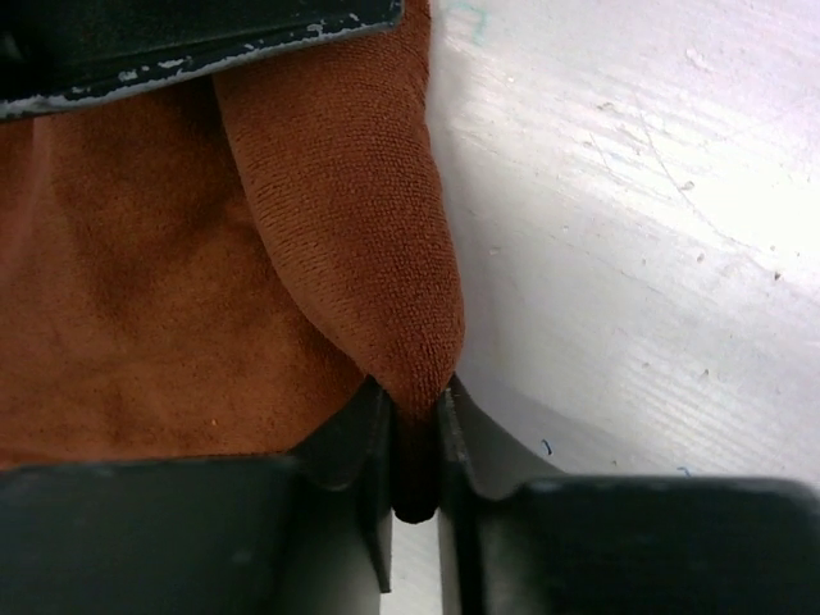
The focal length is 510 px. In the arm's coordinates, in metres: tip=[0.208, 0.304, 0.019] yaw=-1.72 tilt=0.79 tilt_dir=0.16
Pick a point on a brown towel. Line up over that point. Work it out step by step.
Brown towel: pixel (359, 218)
Spot straight below the gripper: (424, 368)
Offset right in the image: about -0.007 m
Offset up in the image: about 0.045 m
Image right, in the arm's axes = (cos(yaw), sin(yaw)) = (cos(-1.72), sin(-1.72)) = (-0.149, -0.989)
Image up, in the arm's axes = (-sin(yaw), cos(yaw)) = (0.989, -0.149)
Move = offset right * image right + offset up * image up = -0.007 * (-0.149, -0.989) + 0.045 * (0.989, -0.149) = (0.046, 0.000) m
Goal = tip + move = (0.208, 0.304) + (0.046, 0.000) = (0.254, 0.304) m
Distance to move = sqrt(0.046^2 + 0.000^2) = 0.046 m
Lined up before the move (within 0.02 m)? 0.046 >= 0.02, so no
